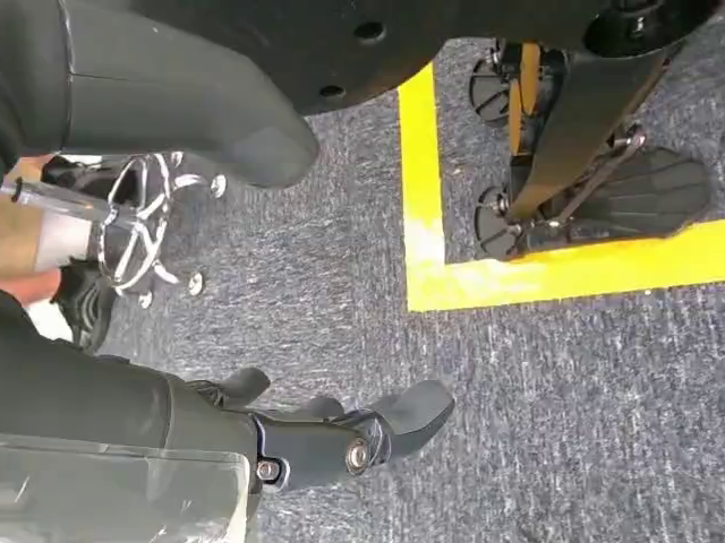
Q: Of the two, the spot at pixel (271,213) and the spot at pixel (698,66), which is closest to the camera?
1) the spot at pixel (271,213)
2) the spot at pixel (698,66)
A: 2) the spot at pixel (698,66)
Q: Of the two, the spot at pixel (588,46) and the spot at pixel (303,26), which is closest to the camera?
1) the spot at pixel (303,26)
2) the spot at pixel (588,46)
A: 1) the spot at pixel (303,26)
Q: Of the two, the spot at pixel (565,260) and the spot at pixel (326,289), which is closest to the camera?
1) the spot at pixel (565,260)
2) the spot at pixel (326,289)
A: 1) the spot at pixel (565,260)
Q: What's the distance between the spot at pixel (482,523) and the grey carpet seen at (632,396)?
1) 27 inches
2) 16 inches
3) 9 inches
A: 3) 9 inches
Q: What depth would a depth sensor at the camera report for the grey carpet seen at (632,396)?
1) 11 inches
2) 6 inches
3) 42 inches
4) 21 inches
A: 4) 21 inches
